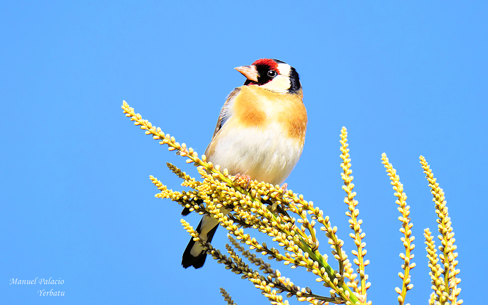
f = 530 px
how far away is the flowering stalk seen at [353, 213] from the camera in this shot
0.254 meters
